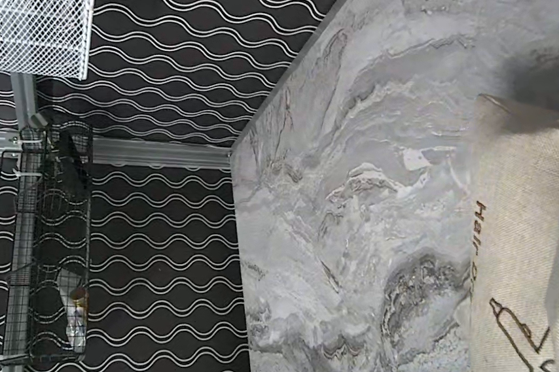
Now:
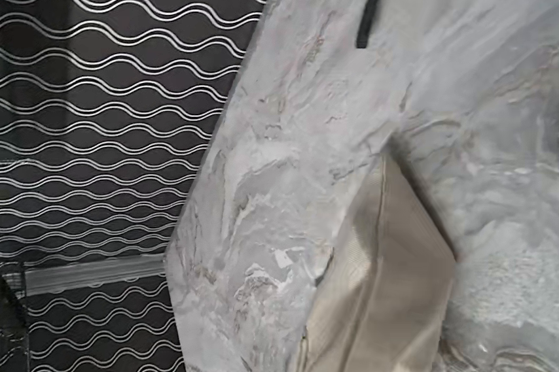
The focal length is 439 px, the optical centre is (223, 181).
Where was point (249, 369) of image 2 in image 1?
[332, 276]
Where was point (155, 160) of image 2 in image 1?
[253, 35]
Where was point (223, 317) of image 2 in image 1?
[305, 218]
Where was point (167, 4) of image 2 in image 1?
out of view
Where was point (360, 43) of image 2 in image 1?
out of view
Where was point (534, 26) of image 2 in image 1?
out of view
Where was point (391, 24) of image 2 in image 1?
out of view
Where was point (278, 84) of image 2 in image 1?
out of view
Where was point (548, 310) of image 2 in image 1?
out of view
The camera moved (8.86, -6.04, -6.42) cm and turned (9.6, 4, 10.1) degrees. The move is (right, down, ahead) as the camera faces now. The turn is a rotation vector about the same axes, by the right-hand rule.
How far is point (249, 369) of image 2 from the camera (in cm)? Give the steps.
In image 1: (332, 276)
Lens distortion: small, but non-square pixels can throw off triangulation
Depth by eye ~ 60.1 cm
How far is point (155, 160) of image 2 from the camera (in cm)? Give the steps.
In image 1: (253, 35)
Lens distortion: small, but non-square pixels can throw off triangulation
Depth by eye ~ 74.7 cm
